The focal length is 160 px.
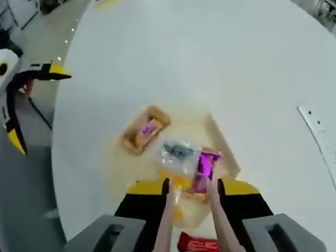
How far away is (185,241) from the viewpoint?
0.687ft

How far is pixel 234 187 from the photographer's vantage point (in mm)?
89

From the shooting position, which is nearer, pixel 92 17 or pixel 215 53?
pixel 215 53

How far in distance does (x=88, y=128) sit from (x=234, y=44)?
0.43m

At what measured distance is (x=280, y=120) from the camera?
276 millimetres

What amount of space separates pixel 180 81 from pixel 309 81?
0.36 metres

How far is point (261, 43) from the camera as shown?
1.233 ft

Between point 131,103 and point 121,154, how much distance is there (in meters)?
0.11

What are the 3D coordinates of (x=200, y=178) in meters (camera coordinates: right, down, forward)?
(0.047, 0.082, 0.238)

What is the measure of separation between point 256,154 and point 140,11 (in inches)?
25.11

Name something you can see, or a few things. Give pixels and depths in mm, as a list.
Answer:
- tray (136, 142): 278 mm
- white strip (327, 146): 227 mm
- purple packet (205, 167): 243 mm

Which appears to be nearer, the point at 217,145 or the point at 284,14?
the point at 217,145

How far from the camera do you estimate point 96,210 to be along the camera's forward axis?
255 mm

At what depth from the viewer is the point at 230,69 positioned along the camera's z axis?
344mm

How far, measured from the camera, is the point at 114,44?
0.44 metres

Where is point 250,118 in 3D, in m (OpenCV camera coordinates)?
(0.161, -0.011, 0.288)

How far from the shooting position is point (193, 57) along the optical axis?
374 mm

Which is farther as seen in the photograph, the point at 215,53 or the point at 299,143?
the point at 215,53
